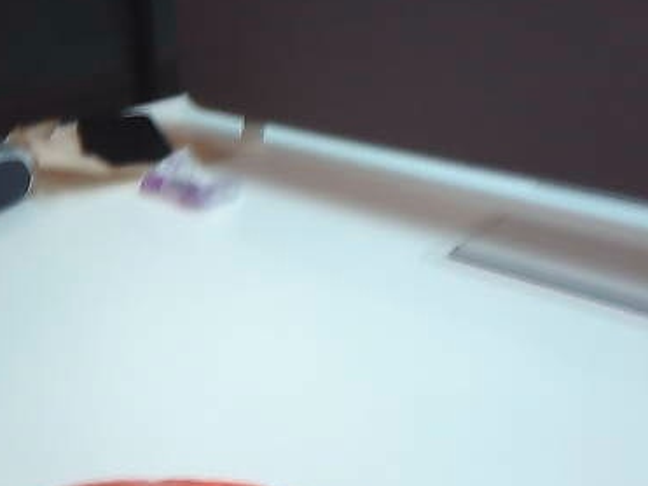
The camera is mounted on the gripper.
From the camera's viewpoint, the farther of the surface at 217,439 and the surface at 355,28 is the surface at 355,28.
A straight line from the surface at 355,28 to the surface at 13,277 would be 31.3 centimetres long.
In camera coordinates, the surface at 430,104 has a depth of 60.6 centimetres.
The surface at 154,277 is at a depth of 53.4 centimetres.
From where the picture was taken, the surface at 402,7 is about 59.1 centimetres away.
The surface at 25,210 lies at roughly 64.3 centimetres from the camera.
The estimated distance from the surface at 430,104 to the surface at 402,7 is 7.1 centimetres.
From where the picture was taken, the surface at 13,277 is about 53.0 centimetres away.
